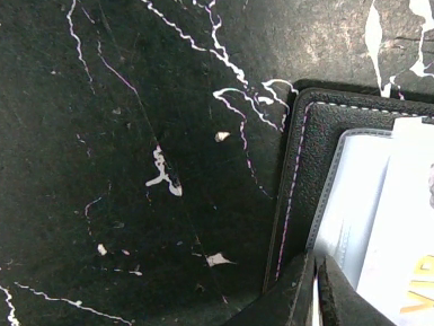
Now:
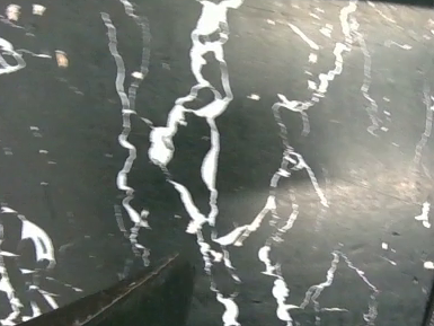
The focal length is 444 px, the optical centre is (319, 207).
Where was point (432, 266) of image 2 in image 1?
[228, 256]
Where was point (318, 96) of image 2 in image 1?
out of view
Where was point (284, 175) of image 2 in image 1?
out of view
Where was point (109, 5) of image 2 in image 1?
out of view
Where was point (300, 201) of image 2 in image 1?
out of view
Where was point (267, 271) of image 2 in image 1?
out of view
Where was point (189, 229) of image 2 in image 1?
out of view
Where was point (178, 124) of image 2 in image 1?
out of view
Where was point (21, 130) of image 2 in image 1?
out of view
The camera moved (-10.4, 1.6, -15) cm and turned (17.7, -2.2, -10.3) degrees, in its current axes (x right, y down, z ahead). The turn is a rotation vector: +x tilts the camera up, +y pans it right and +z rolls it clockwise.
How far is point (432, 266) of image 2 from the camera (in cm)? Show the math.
Same point in image 1: (228, 256)
Lens distortion: small
Without the rotation = (228, 256) rotated by (-17.7, 2.2, 10.3) degrees = (218, 385)
Parallax in x = 218 - 432 = -214 px
Pixels from centre = 218 - 319 = -101 px
Depth = (focal length × move right - pixels from centre × move ahead) / parallax = (444 × (-10.4) - (-101) × (-15)) / (-214) = (-4617.6 - 1515) / (-214) = -6132.6 / (-214) = 28.7 cm
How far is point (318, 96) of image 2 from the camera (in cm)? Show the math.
Same point in image 1: out of view, so can't triangulate
Depth ≈ 24.5 cm
